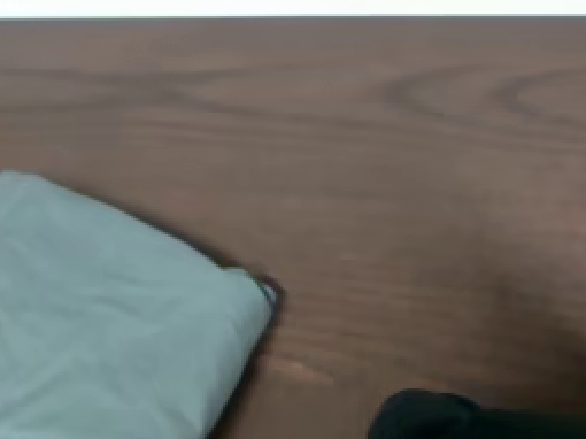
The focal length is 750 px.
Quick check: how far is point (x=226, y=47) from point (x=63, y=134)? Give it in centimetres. Approximately 15.4 centimetres.
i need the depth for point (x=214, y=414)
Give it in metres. Approximately 0.397 metres.
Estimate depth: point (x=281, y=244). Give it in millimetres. Approximately 510 millimetres.
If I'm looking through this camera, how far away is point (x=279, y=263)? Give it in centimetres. Approximately 50.0 centimetres.
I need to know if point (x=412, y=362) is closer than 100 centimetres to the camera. Yes.
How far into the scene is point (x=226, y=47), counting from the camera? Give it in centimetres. Approximately 65.8 centimetres.
